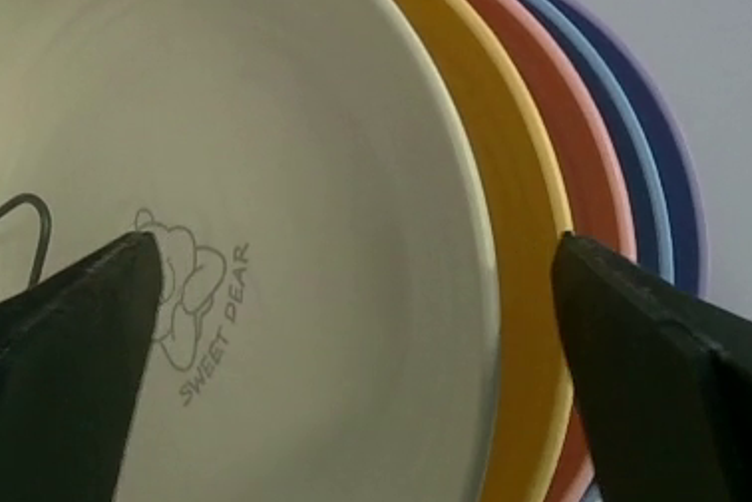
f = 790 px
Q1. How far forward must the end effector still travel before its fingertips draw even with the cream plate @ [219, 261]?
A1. 1.6 centimeters

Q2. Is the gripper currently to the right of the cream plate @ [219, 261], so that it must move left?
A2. yes

